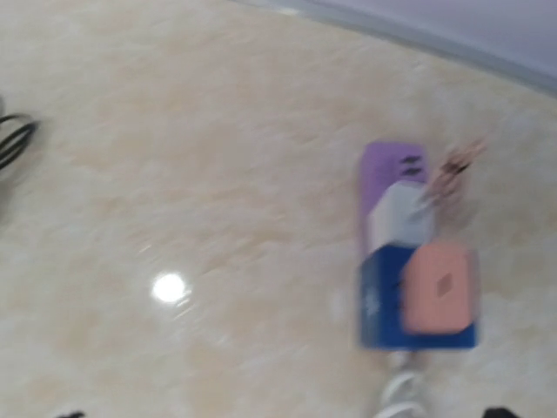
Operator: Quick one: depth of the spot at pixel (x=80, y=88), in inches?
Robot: 15.1 inches.
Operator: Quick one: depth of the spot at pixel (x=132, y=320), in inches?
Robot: 12.5 inches.
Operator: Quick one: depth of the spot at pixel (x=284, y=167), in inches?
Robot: 14.3 inches.
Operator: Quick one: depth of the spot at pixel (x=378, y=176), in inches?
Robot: 12.9 inches.
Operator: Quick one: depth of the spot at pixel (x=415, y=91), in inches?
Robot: 15.5 inches.
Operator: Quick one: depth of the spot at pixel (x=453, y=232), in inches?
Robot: 13.7 inches.
